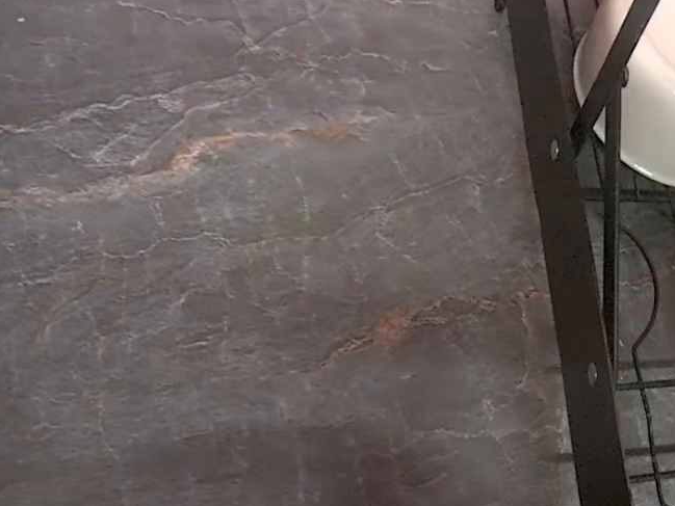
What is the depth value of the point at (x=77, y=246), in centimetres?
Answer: Approximately 33.1cm.
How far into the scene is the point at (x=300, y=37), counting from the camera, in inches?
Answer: Approximately 15.1in.
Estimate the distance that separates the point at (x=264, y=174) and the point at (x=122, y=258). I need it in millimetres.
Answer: I'd say 65mm.
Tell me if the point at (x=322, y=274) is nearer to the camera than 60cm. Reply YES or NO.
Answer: YES
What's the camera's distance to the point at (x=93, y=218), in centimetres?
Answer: Depth: 33.7cm.
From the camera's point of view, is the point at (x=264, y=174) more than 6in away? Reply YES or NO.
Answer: YES
